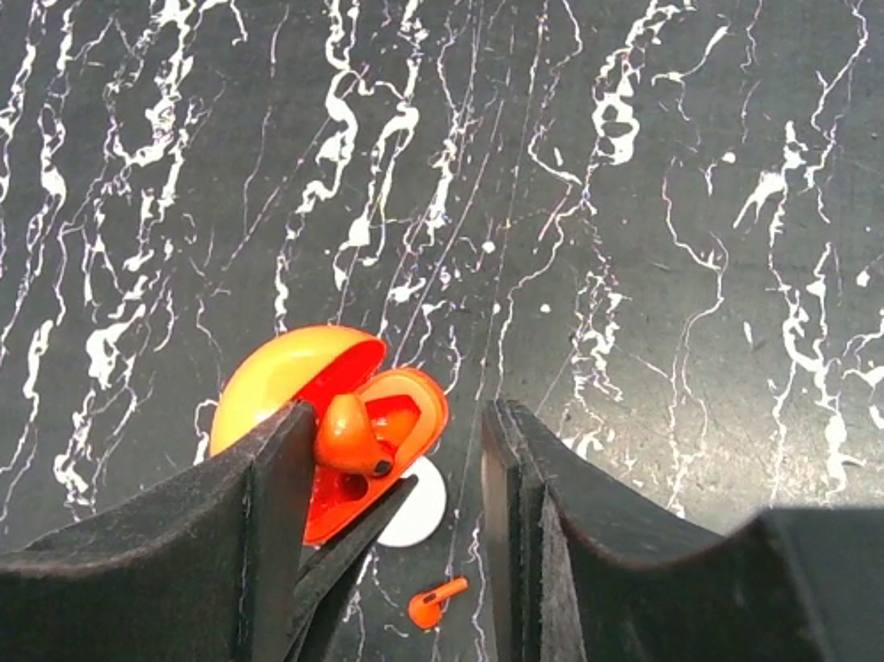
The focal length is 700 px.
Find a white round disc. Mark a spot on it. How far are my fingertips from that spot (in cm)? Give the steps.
Where the fingertips would meet: at (397, 412), depth ≈ 14.9 cm
White round disc: at (420, 514), depth ≈ 35.8 cm
Forward = object depth - fingertip depth = 35.8 - 14.9 = 20.9 cm
Right of the fingertips ≈ 0.1 cm
Down from the fingertips ≈ 7.6 cm
Distance = √(forward² + right² + down²) = √(20.9² + 0.1² + 7.6²) = 22.2 cm
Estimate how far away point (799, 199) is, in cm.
35.4
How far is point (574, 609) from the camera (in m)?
0.068
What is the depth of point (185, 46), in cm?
49.0
